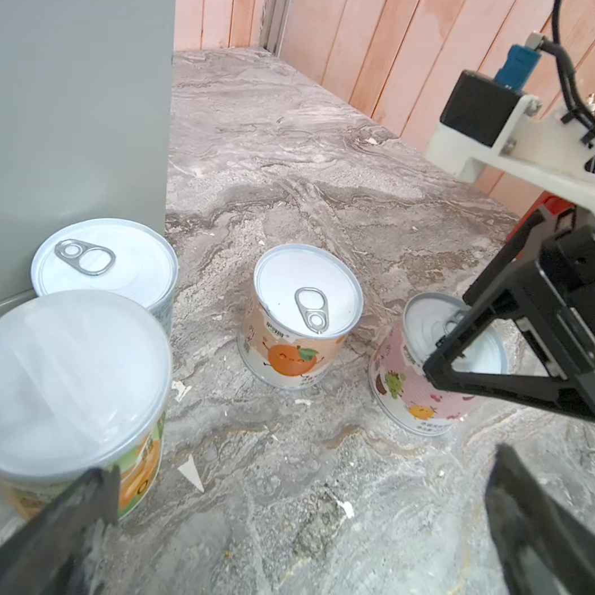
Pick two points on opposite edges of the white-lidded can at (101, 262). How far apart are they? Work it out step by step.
Real span ~ 7.6 cm
Opposite edges: (42, 244), (174, 286)
Apparent span = sqrt((174 - 42)**2 + (286 - 244)**2) = 139 px
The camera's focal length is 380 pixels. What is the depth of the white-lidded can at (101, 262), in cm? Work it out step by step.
Distance from the camera = focal length * real span / apparent span = 380 * 7.6 / 139 = 20.8 cm
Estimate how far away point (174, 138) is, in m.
0.438
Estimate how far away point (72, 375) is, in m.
0.149
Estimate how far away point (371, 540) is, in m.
0.218
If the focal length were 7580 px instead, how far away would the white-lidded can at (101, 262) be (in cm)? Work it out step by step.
Distance from the camera = focal length * real span / apparent span = 7580 * 7.6 / 139 = 414.4 cm
